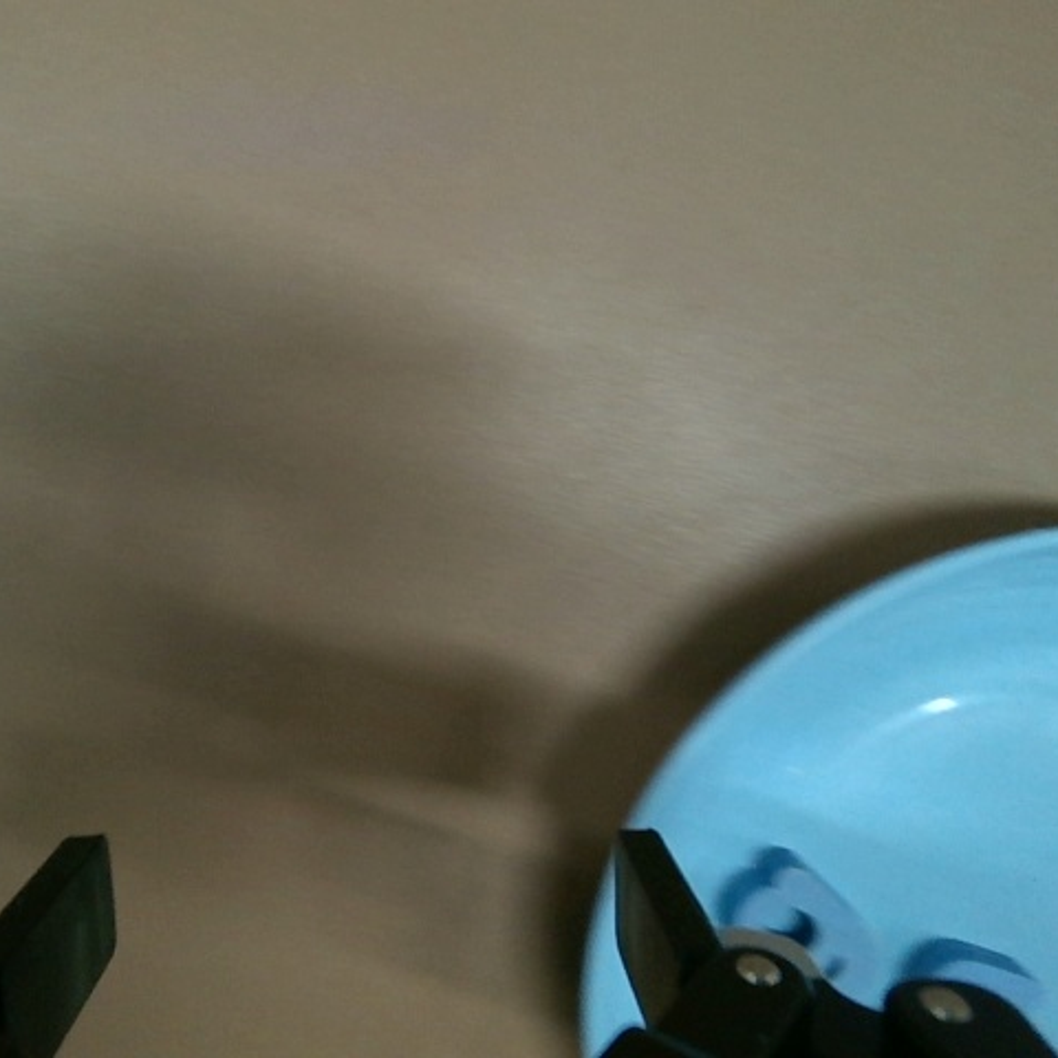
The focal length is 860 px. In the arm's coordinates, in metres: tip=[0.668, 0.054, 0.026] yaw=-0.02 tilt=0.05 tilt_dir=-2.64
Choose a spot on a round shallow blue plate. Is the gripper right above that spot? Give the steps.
Round shallow blue plate: at (893, 799)
Where the gripper would land: (377, 779)
Gap right in the image ≈ 0.112 m
Gap up in the image ≈ -0.002 m
Image right, in the arm's axes = (cos(yaw), sin(yaw)) = (cos(-0.02), sin(-0.02)) = (1.000, -0.020)
Image up, in the arm's axes = (-sin(yaw), cos(yaw)) = (0.020, 1.000)
Move = gap right · image right + gap up · image up = 0.112 · (1.000, -0.020) + (-0.002) · (0.020, 1.000) = (0.112, -0.004) m
Target = tip + move = (0.668, 0.054) + (0.112, -0.004) = (0.780, 0.050) m
Length of the move = √(0.112² + (-0.004)²) = 0.112 m
Lined up (within 0.02 m)? 0.112 ≥ 0.02, so no
